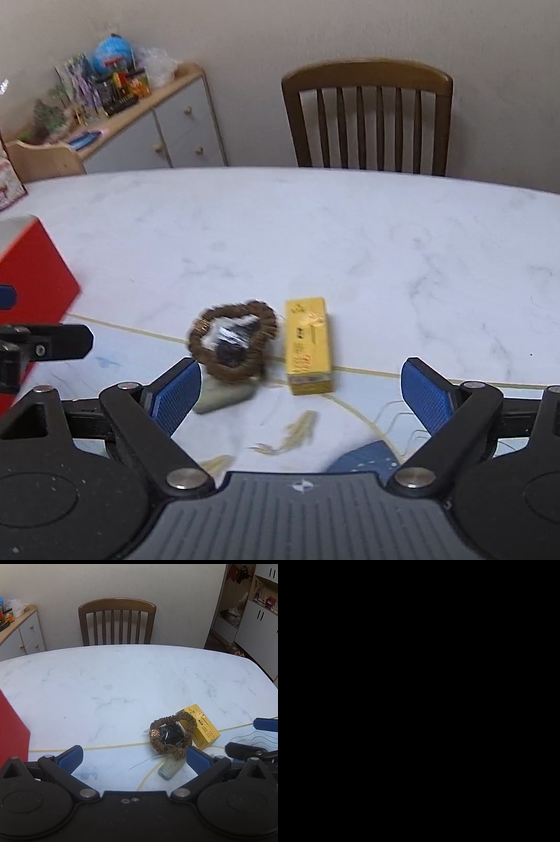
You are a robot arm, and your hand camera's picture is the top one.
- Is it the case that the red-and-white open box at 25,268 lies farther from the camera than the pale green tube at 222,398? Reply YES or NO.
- YES
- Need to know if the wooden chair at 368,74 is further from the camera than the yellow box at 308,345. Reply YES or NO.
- YES
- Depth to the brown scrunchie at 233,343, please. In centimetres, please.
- The distance between the lens and the brown scrunchie at 233,343 is 29.1cm.
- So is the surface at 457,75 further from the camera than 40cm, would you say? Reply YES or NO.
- YES
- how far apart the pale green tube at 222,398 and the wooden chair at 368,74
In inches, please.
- The segment joining the pale green tube at 222,398 and the wooden chair at 368,74 has a length of 34.9in.
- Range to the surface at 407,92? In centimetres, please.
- The surface at 407,92 is at a depth of 89.1cm.
